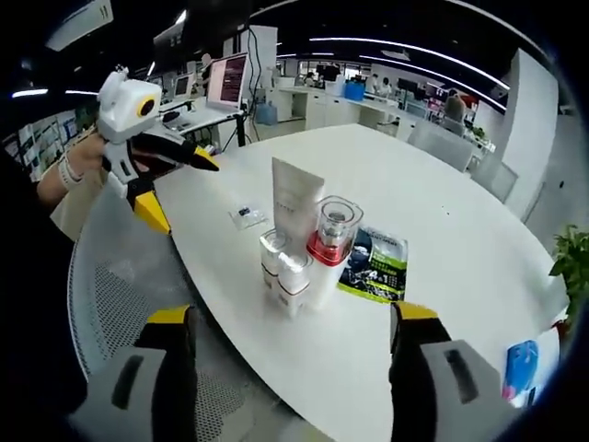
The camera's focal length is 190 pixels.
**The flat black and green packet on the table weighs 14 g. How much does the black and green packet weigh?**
The black and green packet weighs 14 g.

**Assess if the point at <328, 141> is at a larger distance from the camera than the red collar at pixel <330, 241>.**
yes

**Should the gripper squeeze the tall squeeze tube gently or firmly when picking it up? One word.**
Gently

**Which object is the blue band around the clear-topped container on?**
The band on the clear-topped container is red, not blue.

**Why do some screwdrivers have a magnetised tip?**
A magnetised tip holds steel screws in place so they don't drop while being lined up.

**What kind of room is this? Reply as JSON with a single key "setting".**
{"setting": "open-plan office"}

